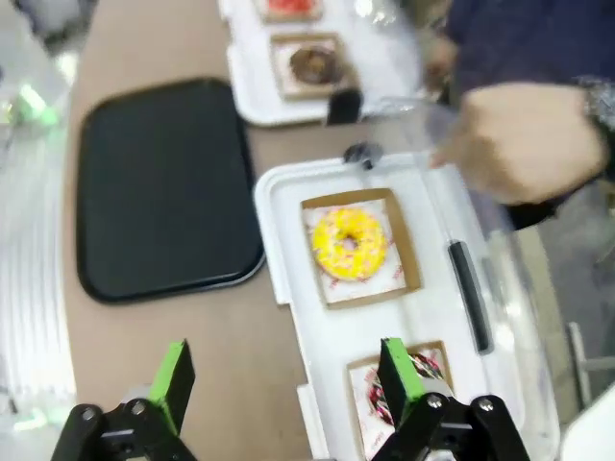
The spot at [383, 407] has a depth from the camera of 366 millimeters.
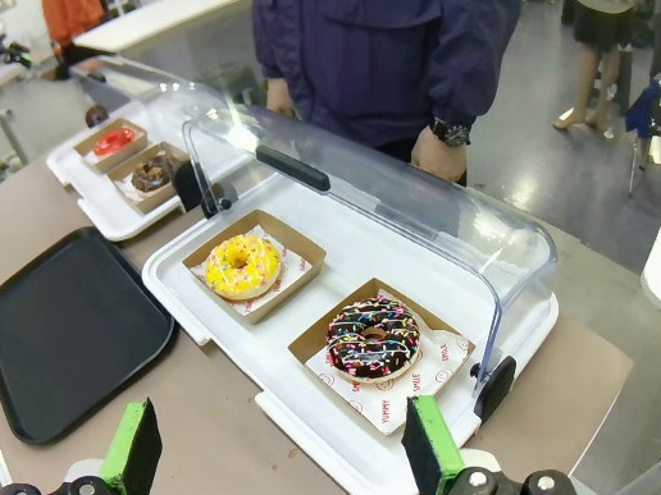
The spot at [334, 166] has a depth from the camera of 404 millimeters.
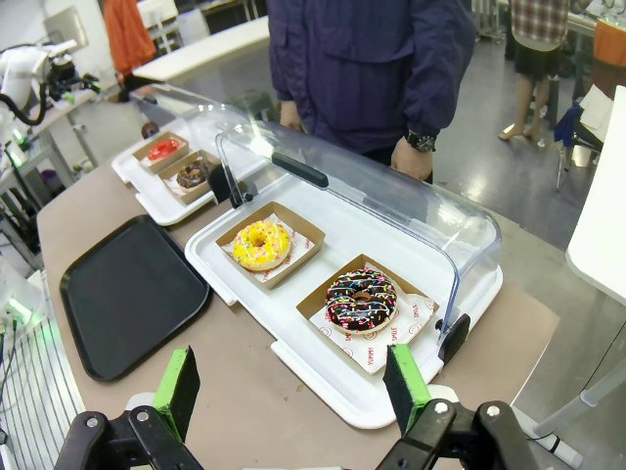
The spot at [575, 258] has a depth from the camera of 461 millimeters.
